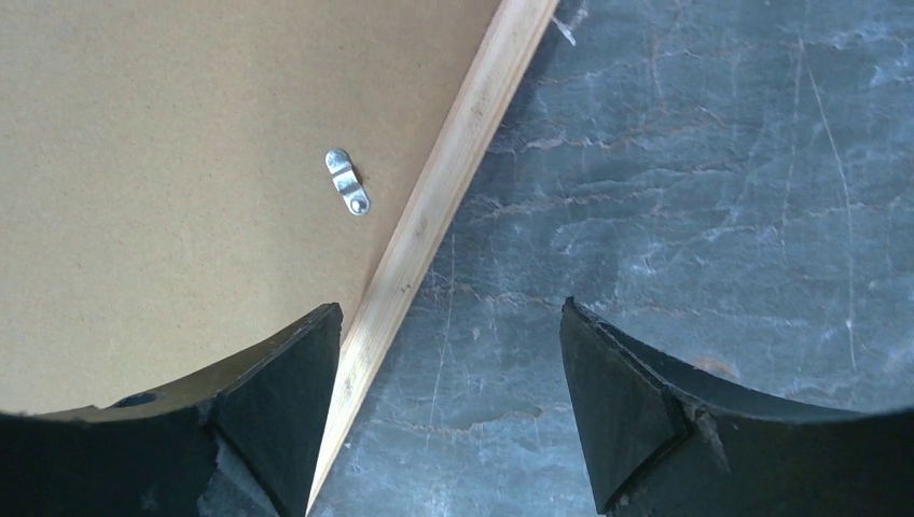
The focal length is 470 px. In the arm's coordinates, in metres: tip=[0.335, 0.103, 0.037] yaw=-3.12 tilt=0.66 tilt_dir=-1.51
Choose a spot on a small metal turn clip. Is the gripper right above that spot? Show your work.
Small metal turn clip: pixel (337, 161)
Going straight down, the gripper lands at: (452, 286)
Gap right in the image ≈ -0.041 m
Gap up in the image ≈ 0.047 m
Image right, in the arm's axes = (cos(yaw), sin(yaw)) = (cos(-3.12), sin(-3.12)) = (-1.000, -0.022)
Image up, in the arm's axes = (-sin(yaw), cos(yaw)) = (0.022, -1.000)
Move = gap right × image right + gap up × image up = -0.041 × (-1.000, -0.022) + 0.047 × (0.022, -1.000) = (0.042, -0.046) m
New position = tip + move = (0.335, 0.103) + (0.042, -0.046) = (0.377, 0.057) m
Length of the move = √(0.042² + (-0.046)²) = 0.062 m
Lined up (within 0.02 m)? 0.062 ≥ 0.02, so no
